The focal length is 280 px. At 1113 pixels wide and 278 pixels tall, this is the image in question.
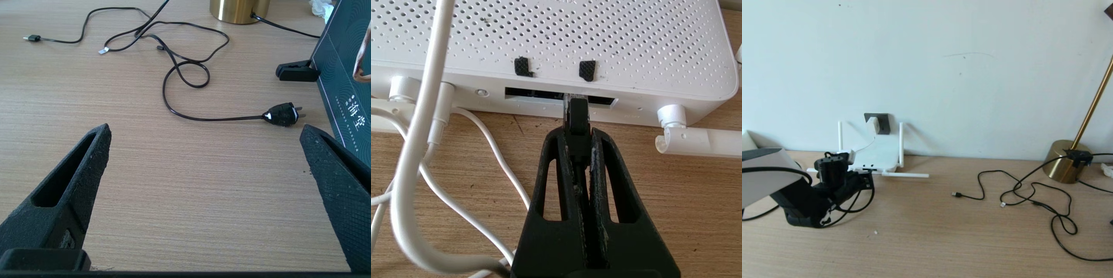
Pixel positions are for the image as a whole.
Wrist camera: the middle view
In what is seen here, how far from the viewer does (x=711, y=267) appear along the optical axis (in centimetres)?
14.3

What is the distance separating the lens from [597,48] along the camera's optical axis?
145 mm

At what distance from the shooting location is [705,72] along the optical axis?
0.150 m

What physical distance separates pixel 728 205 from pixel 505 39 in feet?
0.506

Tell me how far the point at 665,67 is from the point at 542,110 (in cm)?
7.0

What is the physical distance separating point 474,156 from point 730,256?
148 mm

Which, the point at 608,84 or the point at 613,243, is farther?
the point at 608,84

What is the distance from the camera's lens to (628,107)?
15.3cm

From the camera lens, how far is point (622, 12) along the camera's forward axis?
0.157 meters

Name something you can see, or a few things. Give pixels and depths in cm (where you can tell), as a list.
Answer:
- router (536, 37): 14.4 cm
- ethernet cable (575, 115)

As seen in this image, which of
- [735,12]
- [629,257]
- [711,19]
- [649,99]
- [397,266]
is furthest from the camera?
[735,12]

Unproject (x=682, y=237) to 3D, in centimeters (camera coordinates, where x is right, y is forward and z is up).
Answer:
(6.8, 14.8, -5.3)

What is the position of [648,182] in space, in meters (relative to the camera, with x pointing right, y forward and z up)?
(0.052, 0.158, -0.025)

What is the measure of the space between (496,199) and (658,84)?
0.101 metres

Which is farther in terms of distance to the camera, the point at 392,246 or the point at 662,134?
the point at 662,134

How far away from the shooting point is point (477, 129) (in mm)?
155

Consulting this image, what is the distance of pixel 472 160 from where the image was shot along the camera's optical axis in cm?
14.7

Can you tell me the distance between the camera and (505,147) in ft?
0.501
